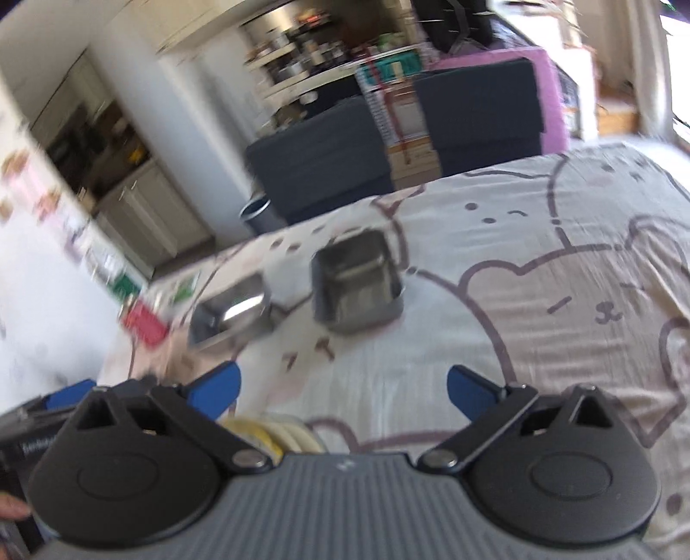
Out of the point at (409, 248) and the point at (137, 60), closest to the camera is the point at (409, 248).
The point at (139, 73) appears at a camera distance of 1.39 m.
Of the point at (243, 70) and the point at (370, 66), the more remote from the camera is the point at (243, 70).
Of the point at (512, 350) and the point at (125, 115), the one sitting further away is the point at (125, 115).
